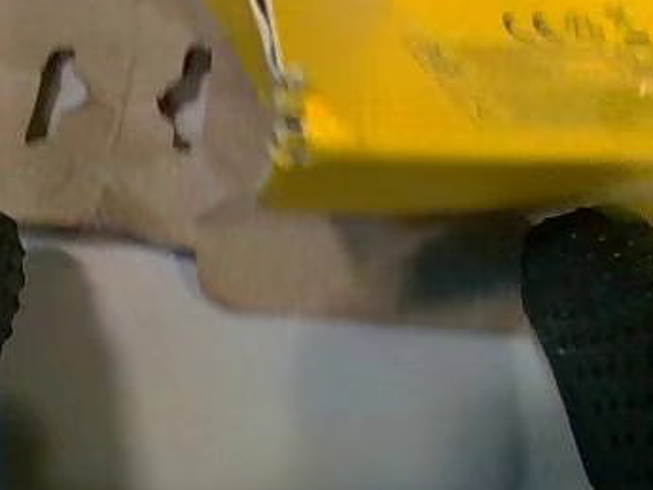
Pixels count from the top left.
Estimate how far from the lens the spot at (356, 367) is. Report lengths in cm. 10.7 cm, roughly.
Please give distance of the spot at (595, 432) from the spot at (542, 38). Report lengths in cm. Looks like 5.2 cm.
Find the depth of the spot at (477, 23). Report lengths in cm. The camera is 10.6 cm from the spot at (477, 23).
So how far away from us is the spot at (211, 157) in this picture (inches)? Close to 4.6 in.
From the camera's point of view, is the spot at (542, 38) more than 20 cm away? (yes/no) no
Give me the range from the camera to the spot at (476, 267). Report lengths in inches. The spot at (476, 267) sits about 4.5 in away.
